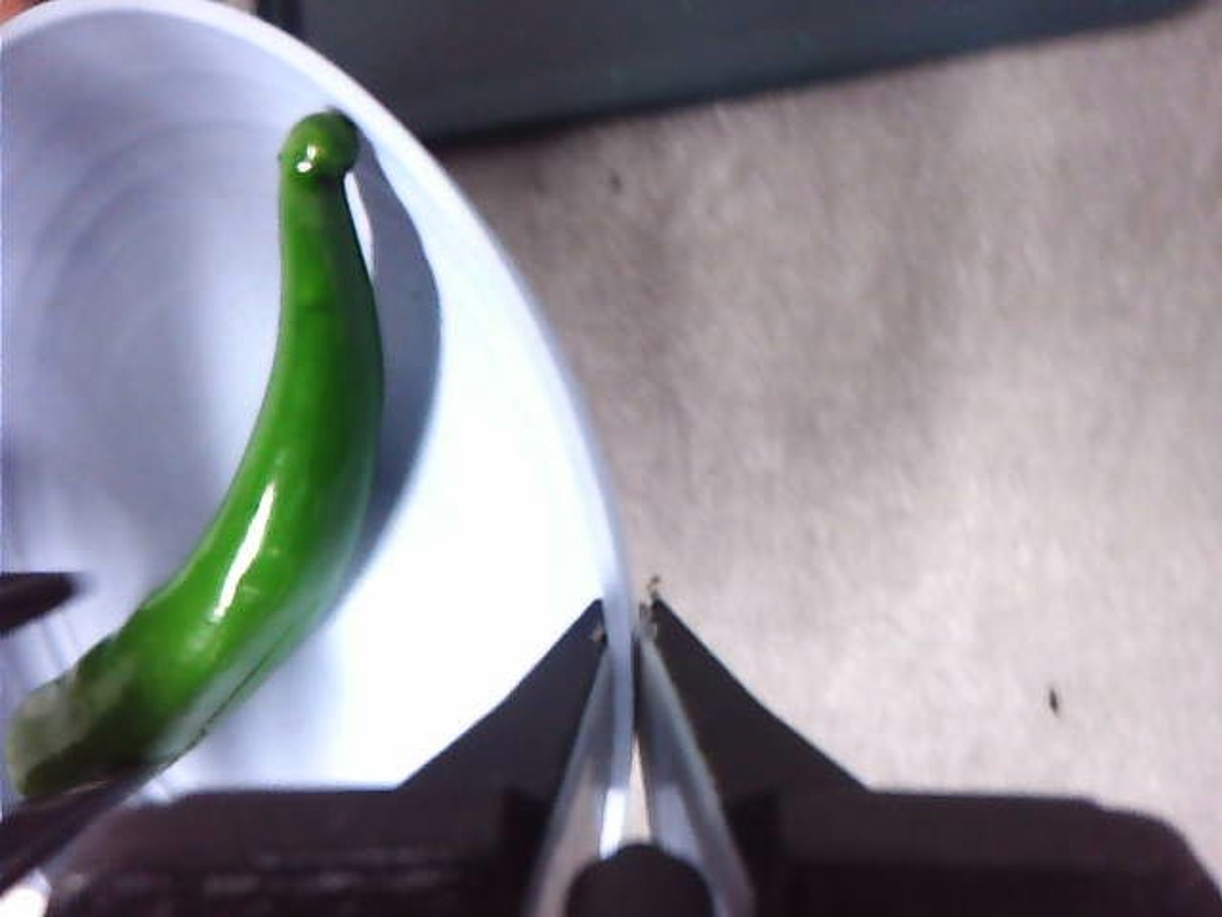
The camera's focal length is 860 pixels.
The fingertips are 94 mm off the counter.
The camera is 209 mm above the counter.
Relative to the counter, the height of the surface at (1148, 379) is 0 mm.
